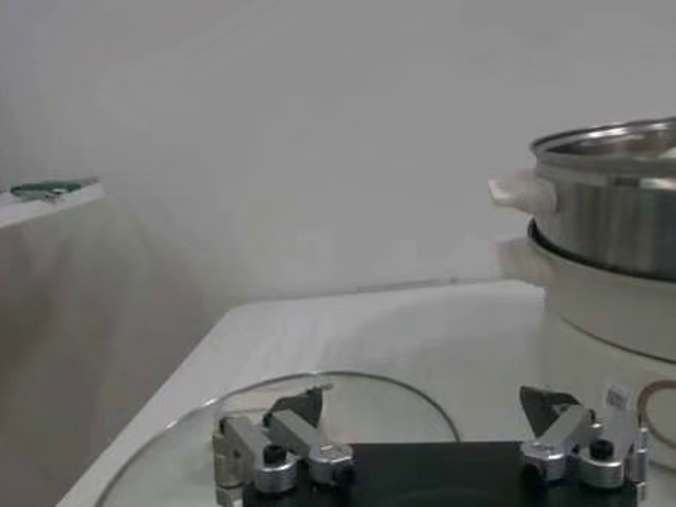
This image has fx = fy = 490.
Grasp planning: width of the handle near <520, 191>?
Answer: Approximately 1.9 inches.
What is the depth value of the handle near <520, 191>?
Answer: Approximately 14.4 inches.
